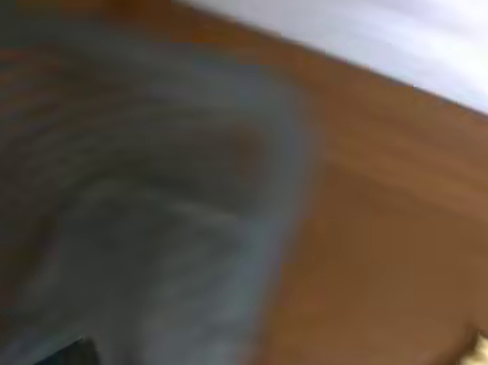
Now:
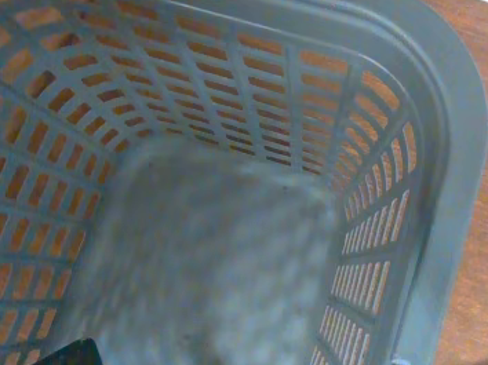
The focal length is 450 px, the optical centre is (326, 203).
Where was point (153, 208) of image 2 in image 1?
[101, 239]
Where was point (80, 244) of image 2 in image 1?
[36, 266]
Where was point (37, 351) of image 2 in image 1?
out of view
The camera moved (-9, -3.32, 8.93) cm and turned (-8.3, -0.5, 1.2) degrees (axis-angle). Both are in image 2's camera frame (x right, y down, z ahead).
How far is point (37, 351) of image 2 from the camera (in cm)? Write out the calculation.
Match in image 1: out of view, so can't triangulate
Depth by eye ≈ 39.9 cm
